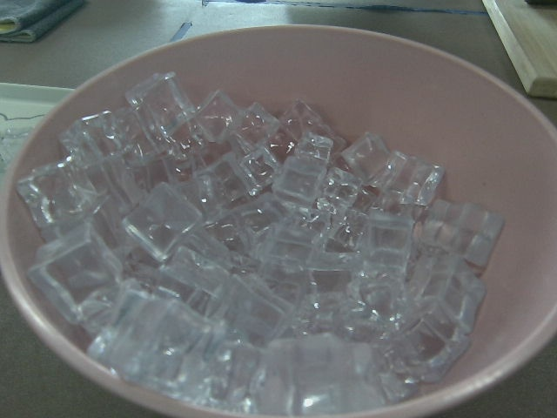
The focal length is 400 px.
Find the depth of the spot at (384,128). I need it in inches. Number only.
8.9
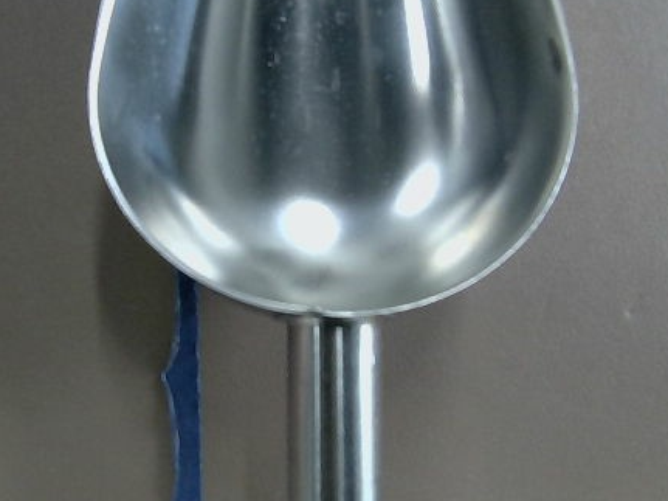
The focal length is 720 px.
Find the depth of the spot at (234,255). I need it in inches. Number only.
5.3
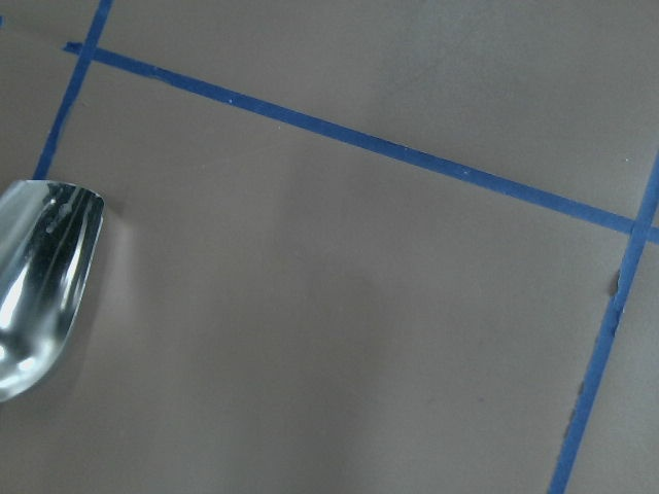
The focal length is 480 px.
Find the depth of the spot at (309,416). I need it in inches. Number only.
12.5
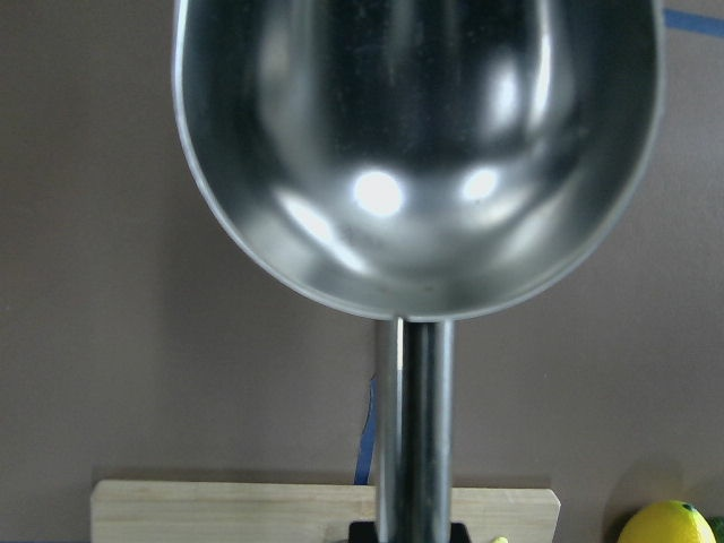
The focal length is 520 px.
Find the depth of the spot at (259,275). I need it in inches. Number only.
13.0
